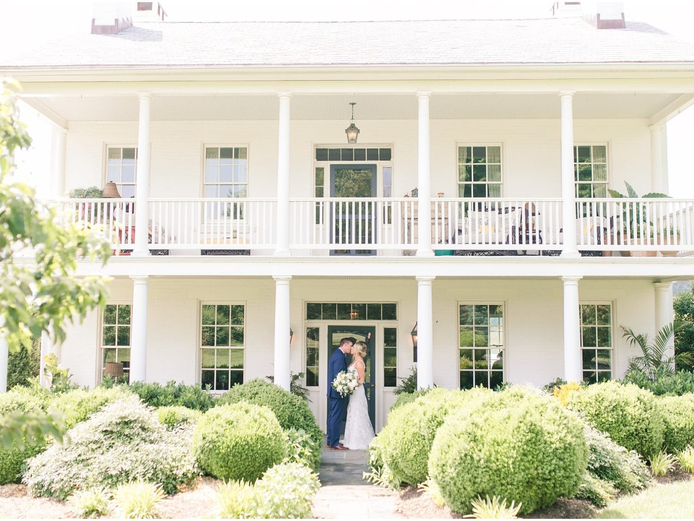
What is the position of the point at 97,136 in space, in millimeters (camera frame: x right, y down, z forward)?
(-5254, -2618, 13386)

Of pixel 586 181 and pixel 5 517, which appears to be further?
pixel 586 181

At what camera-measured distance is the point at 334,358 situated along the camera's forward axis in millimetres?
11373

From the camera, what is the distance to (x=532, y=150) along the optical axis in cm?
1319

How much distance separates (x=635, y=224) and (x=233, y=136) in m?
7.85

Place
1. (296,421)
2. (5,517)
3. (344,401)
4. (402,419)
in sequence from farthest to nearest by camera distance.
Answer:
(344,401) > (296,421) > (402,419) > (5,517)

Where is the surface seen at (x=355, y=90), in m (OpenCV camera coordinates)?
(0.14, -2.85, 10.75)

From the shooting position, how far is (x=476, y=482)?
6.24 m

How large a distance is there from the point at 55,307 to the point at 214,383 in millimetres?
9670

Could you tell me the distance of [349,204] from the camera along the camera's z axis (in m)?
13.8

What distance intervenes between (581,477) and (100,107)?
10.5m

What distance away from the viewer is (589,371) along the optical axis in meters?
13.0

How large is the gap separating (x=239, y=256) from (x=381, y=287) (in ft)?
11.4

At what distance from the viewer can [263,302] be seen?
514 inches

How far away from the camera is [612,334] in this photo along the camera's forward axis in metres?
13.0

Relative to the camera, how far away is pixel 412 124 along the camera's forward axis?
13156 mm

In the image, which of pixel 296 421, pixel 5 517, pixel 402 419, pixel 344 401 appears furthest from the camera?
pixel 344 401

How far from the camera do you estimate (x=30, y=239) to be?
3.51m

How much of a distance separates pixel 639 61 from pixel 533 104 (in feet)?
6.96

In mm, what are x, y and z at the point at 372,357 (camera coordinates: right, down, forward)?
(513, 1960, 12924)

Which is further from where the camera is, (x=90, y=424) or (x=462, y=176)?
(x=462, y=176)

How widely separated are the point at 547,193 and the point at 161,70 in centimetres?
785

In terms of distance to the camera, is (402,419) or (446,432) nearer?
(446,432)
